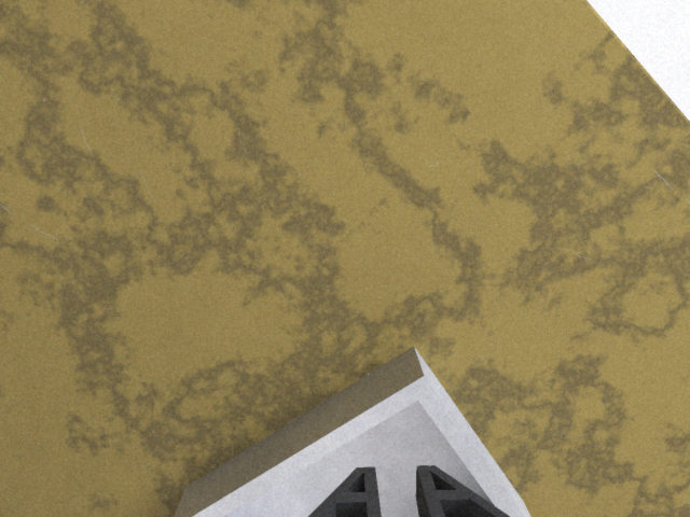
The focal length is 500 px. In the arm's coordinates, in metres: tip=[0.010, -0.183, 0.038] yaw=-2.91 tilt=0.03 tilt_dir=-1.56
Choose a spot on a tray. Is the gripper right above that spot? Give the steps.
Tray: at (372, 448)
Spot straight below the gripper: (366, 301)
Gap right in the picture ≈ 0.002 m
Gap up in the picture ≈ -0.072 m
Picture right, in the arm's axes = (cos(yaw), sin(yaw)) = (cos(-2.91), sin(-2.91)) = (-0.973, -0.230)
Picture up, in the arm's axes = (-sin(yaw), cos(yaw)) = (0.230, -0.973)
Move = gap right · picture right + gap up · picture up = 0.002 · (-0.973, -0.230) + (-0.072) · (0.230, -0.973) = (-0.019, 0.070) m
Target = tip + move = (0.010, -0.183) + (-0.019, 0.070) = (-0.009, -0.113) m
Length of the move = √((-0.019)² + 0.070²) = 0.073 m
Lined up (within 0.02 m)? 0.073 ≥ 0.02, so no
